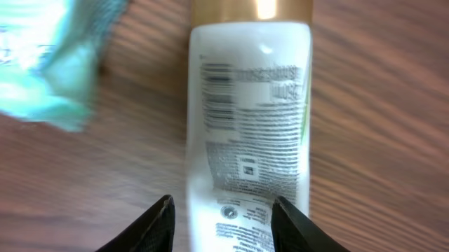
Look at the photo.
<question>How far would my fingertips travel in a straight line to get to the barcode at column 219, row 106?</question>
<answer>About 44 millimeters from the barcode at column 219, row 106.</answer>
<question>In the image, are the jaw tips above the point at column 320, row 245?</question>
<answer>Yes.</answer>
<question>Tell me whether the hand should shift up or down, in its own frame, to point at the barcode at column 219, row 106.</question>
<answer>You'd move up.</answer>
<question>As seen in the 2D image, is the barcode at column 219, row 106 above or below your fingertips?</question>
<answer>The barcode at column 219, row 106 appears above the fingertips in the 2D image.</answer>
